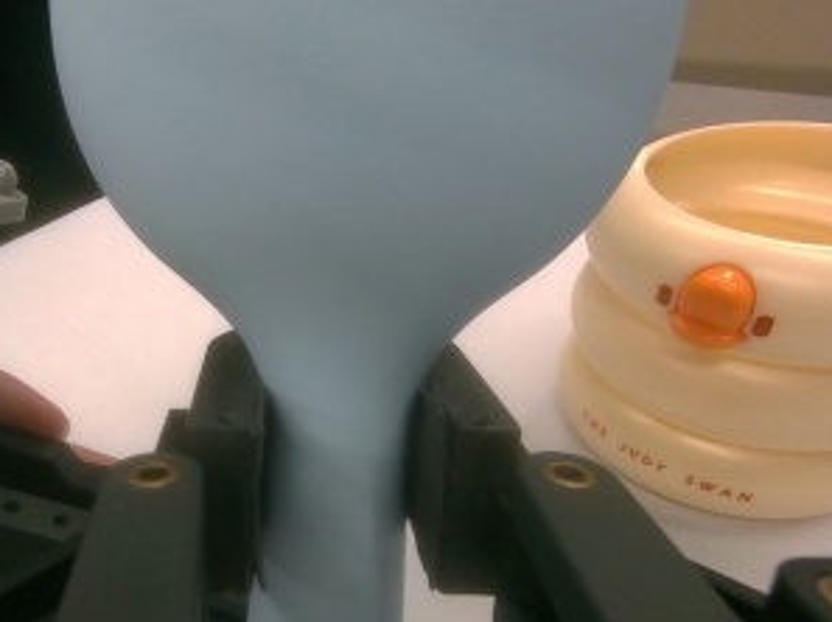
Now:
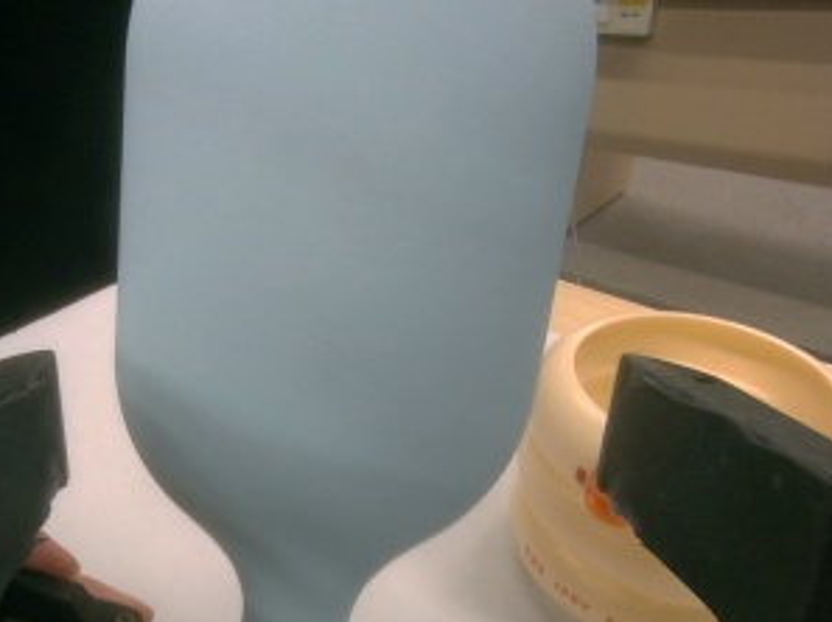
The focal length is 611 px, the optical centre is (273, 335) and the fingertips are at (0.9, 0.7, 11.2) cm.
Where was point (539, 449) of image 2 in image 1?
[600, 279]
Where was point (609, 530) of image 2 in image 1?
[696, 365]
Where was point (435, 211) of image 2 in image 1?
out of view
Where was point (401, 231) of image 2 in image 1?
out of view
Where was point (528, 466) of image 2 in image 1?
[584, 305]
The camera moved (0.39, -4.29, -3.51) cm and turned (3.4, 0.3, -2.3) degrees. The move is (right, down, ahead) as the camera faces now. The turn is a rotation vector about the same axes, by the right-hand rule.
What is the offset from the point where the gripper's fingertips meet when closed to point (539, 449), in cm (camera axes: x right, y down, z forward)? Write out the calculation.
Match in image 1: (600, 279)
Lens distortion: small
Corrected for the turn = (600, 279) rotated by (-3.4, -0.3, 2.3) degrees = (596, 329)
Shift in y = 329 - 449 = -120 px
Pixels from centre = 329 - 335 = -6 px
Depth = (focal length × move down - pixels from centre × move ahead) / shift = (611 × (-4.29) - (-6) × (-3.51)) / (-120) = (-2621.19 - 21.06) / (-120) = -2642.25 / (-120) = 22.0 cm
Right of the camera = (x - centre x) × depth / focal length = (539 - 273) × 22.0 / 611 = 9.6 cm
Down from the camera = (y - centre y) × depth / focal length = (449 - 335) × 22.0 / 611 = 4.1 cm
Offset = (right, down, depth) - fingertips = (9.6, 4.1, 22.0) - (0.9, 0.7, 11.2) = (8.7, 3.4, 10.8) cm
Between the fingers? no
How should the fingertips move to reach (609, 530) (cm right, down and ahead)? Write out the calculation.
Match in image 1: (696, 365)
Lens distortion: small
Corrected for the turn = (696, 365) rotated by (-3.4, -0.3, 2.3) degrees = (691, 418)
Shift in y = 418 - 530 = -112 px
Pixels from centre = 418 - 335 = 83 px
Depth = (focal length × move down - pixels from centre × move ahead) / shift = (611 × (-4.29) - 83 × (-3.51)) / (-112) = (-2621.19 - (-291.33)) / (-112) = -2329.86 / (-112) = 20.8 cm
Right of the camera = (x - centre x) × depth / focal length = (609 - 273) × 20.8 / 611 = 11.4 cm
Down from the camera = (y - centre y) × depth / focal length = (530 - 335) × 20.8 / 611 = 6.6 cm
Offset = (right, down, depth) - fingertips = (11.4, 6.6, 20.8) - (0.9, 0.7, 11.2) = (10.5, 5.9, 9.6) cm
Between the fingers? no
